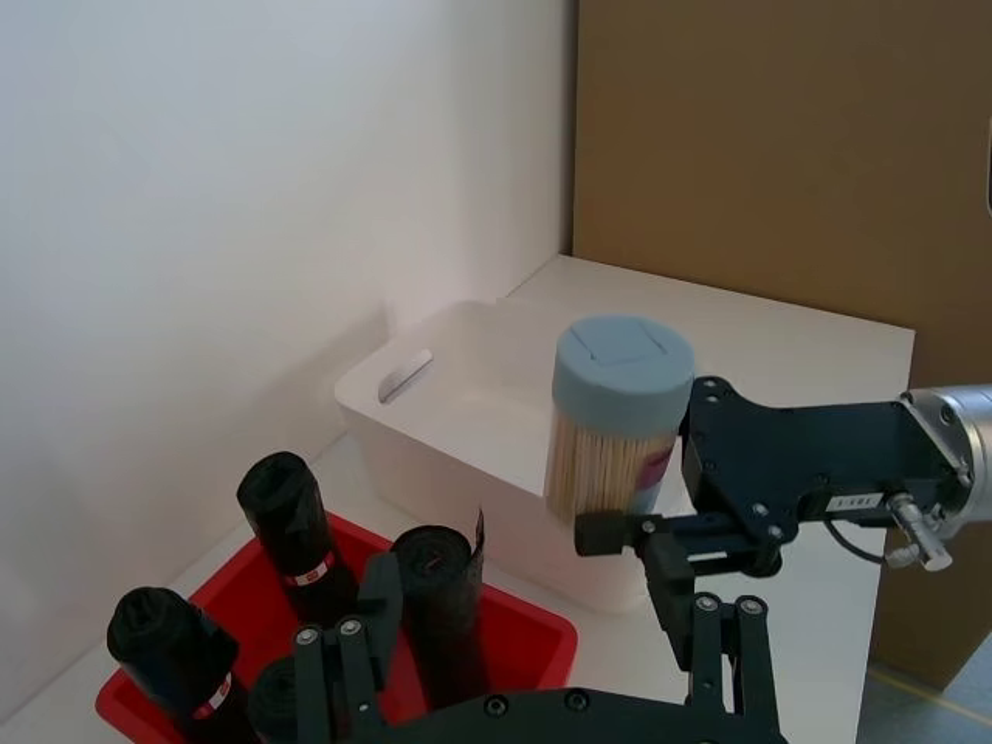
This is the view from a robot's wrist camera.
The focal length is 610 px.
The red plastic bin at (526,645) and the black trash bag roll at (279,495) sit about 0.19 m from each other.
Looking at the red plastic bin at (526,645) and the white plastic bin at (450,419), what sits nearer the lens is the red plastic bin.
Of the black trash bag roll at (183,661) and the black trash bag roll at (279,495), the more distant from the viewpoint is the black trash bag roll at (279,495).
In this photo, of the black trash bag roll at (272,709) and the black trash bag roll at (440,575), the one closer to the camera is the black trash bag roll at (272,709).
